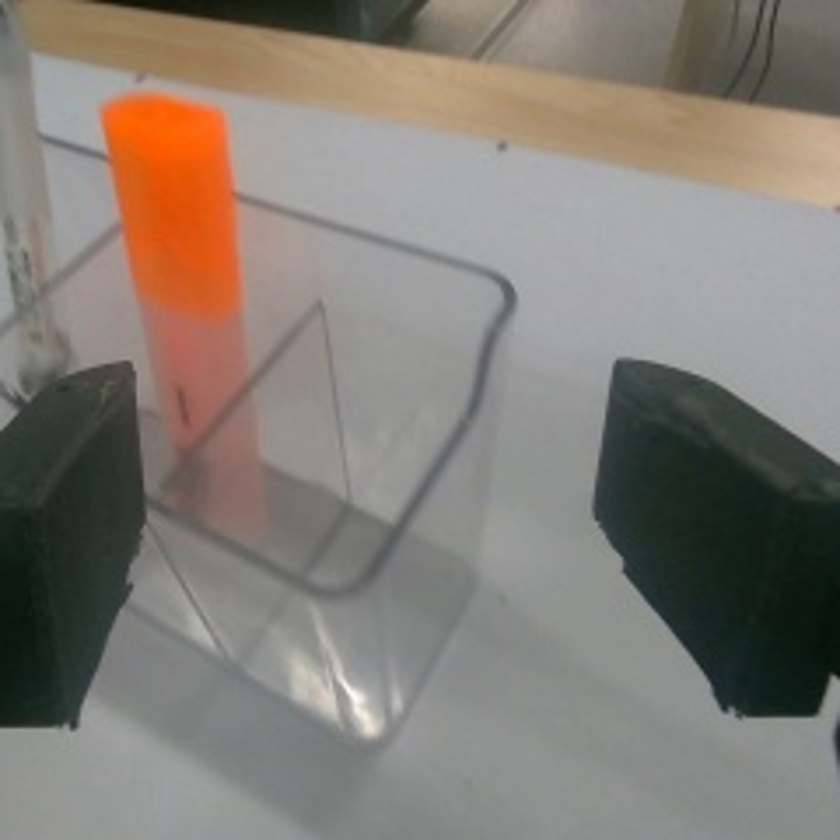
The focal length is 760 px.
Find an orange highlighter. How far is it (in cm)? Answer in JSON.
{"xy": [166, 131], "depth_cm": 14.4}
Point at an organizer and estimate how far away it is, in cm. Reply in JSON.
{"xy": [341, 516], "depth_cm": 19.6}
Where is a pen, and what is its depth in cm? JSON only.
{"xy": [1, 50], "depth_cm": 16.2}
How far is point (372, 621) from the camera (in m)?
0.13
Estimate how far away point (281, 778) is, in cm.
18.0
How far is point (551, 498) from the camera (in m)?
0.22
